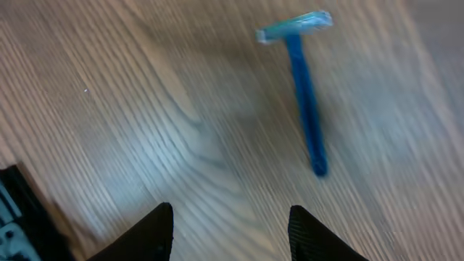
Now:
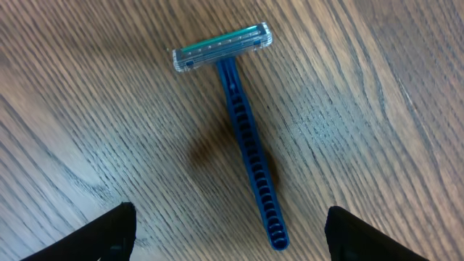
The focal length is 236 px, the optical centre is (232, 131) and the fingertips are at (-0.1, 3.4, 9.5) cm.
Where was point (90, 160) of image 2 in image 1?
[195, 105]
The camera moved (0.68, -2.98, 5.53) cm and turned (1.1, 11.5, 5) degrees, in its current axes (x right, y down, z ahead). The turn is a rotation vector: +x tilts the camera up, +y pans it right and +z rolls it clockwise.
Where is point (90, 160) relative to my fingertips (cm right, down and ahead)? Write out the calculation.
Match in image 1: (195, 105)
Lens distortion: small
With the camera's turn undone = (195, 105) rotated by (-1.1, -11.5, -5) degrees = (142, 114)
Disparity in x = 142 - 90 = 52 px
Pixels from centre = 142 - 232 = -90 px
Depth = (focal length * move right - pixels from centre * move ahead) / disparity = (236 * 0.68 - (-90) * 5.53) / 52 = (160.48 - (-497.7)) / 52 = 658.18 / 52 = 12.7 cm
Right of the camera = (x - centre x) * depth / focal length = (90 - 232) * 12.7 / 236 = -7.6 cm
Down from the camera = (y - centre y) * depth / focal length = (160 - 131) * 12.7 / 236 = 1.6 cm
From the fingertips = (right, down, depth) - fingertips = (-7.6, 1.6, 12.7) - (-0.1, 3.4, 9.5) = (-7.5, -1.8, 3.2) cm
Between the fingers? no
